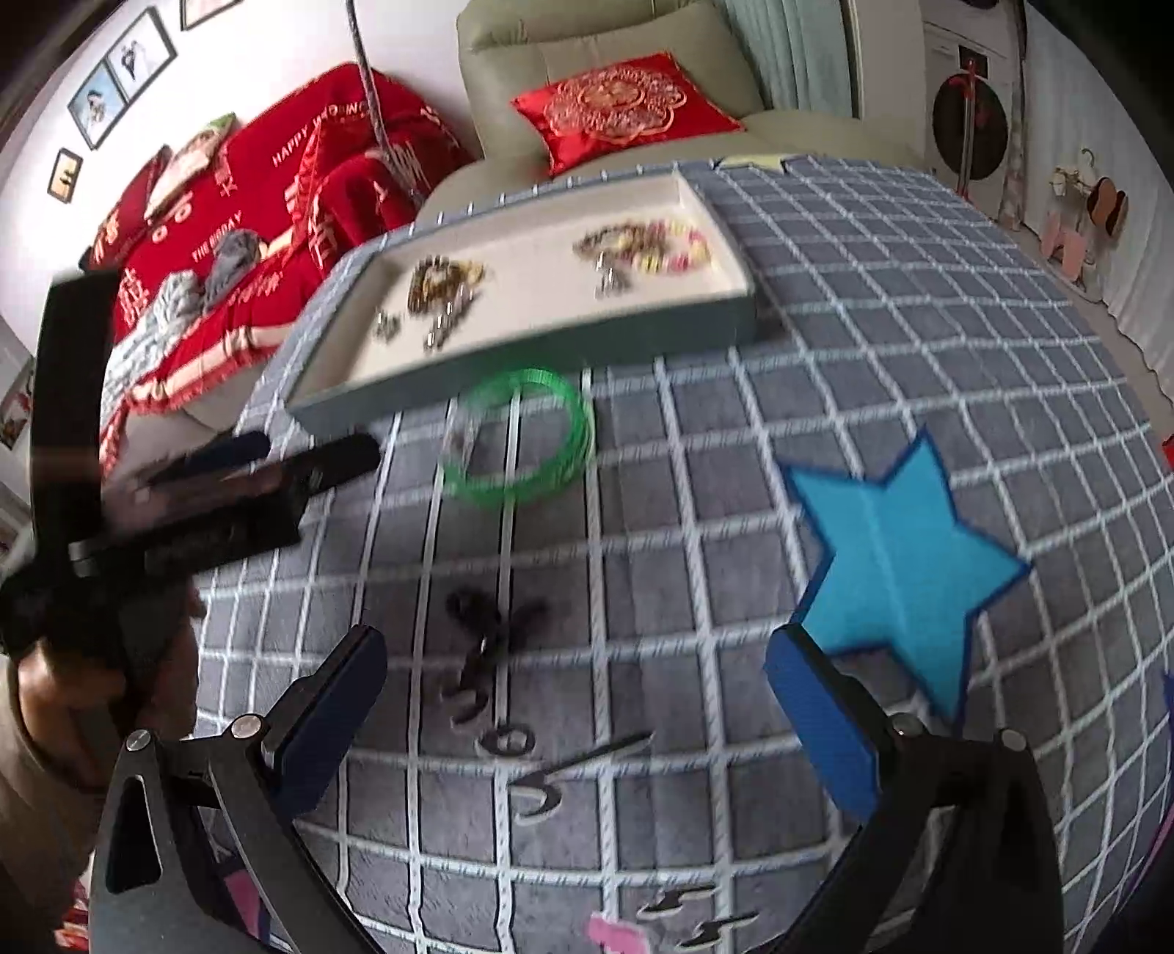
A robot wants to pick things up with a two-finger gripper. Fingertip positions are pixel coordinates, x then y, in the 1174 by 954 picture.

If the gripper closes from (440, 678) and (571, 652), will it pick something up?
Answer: No

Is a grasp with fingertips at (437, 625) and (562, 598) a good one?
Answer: Yes

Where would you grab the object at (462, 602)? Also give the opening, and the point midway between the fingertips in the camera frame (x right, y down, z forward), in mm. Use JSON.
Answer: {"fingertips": [[442, 604], [543, 652]], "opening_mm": 51, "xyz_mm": [-34, 50, 171]}

